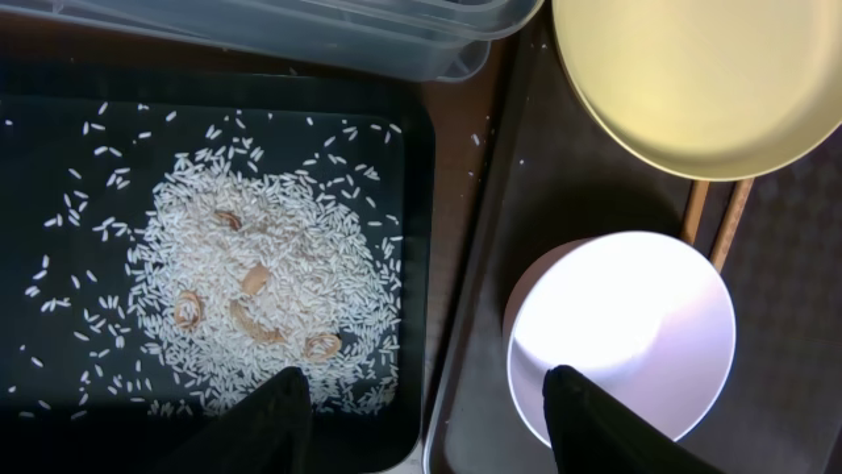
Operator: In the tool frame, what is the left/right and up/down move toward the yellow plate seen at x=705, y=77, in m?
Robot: Right by 0.158 m and up by 0.049 m
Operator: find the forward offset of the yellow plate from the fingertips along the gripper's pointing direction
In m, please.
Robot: About 0.182 m
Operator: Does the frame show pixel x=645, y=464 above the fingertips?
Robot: No
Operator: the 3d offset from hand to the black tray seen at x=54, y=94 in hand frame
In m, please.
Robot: Left by 0.173 m, up by 0.045 m and forward by 0.137 m
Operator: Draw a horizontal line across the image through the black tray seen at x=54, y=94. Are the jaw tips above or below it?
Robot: Below
